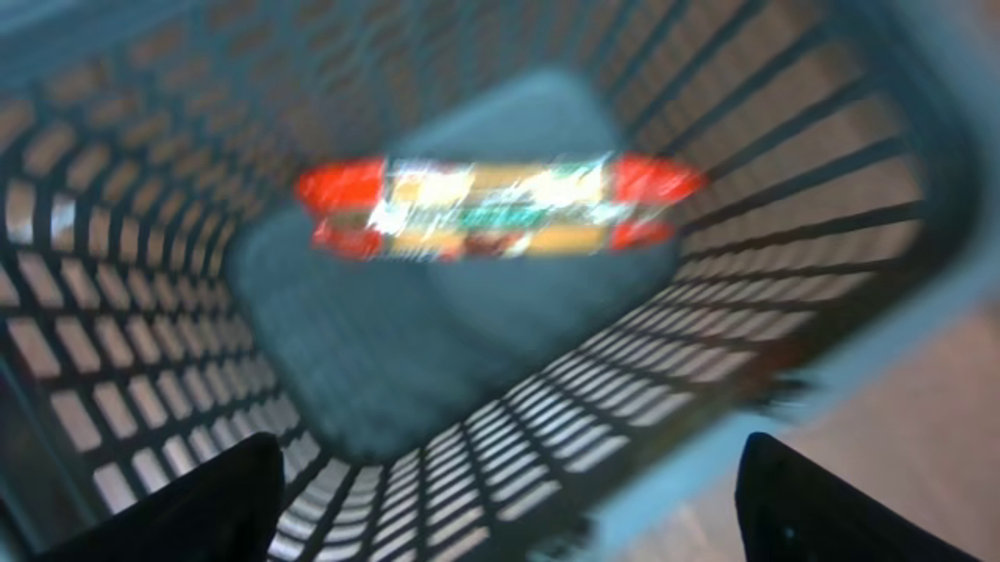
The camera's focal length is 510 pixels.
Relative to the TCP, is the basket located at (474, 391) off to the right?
Nope.
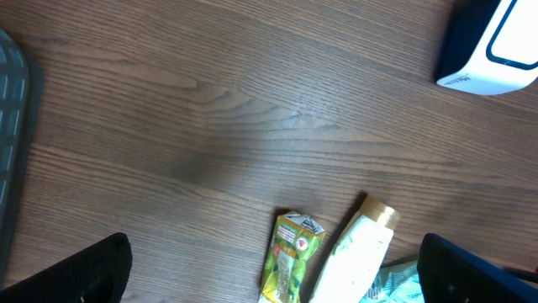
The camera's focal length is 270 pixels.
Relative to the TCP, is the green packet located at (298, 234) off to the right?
Yep.
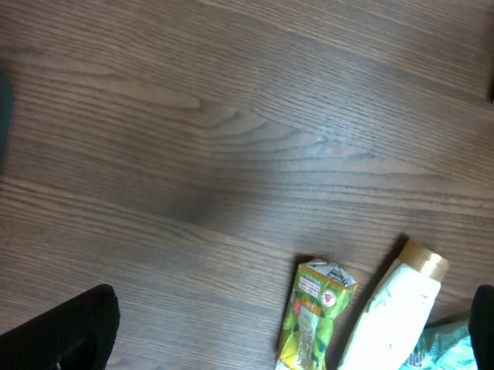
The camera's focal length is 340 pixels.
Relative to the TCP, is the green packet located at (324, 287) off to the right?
Yep.
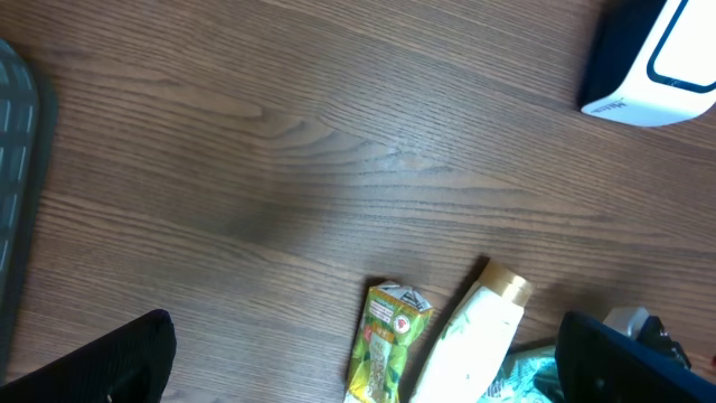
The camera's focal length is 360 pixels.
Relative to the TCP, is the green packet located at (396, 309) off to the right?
Yep.
